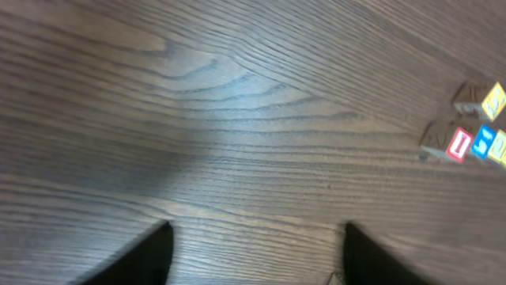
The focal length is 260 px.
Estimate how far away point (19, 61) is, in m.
0.164
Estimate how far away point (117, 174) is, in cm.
19.7
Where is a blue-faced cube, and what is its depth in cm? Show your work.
Position in the image: (485, 137)
Endpoints: (477, 156), (489, 127)
Apparent span = √((489 - 477)² + (156 - 127)²) = 31 px
True span ≈ 3.3 cm
Distance = focal length · true span / apparent span = 260 · 3.3 / 31 = 27.7 cm
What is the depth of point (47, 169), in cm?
18.1
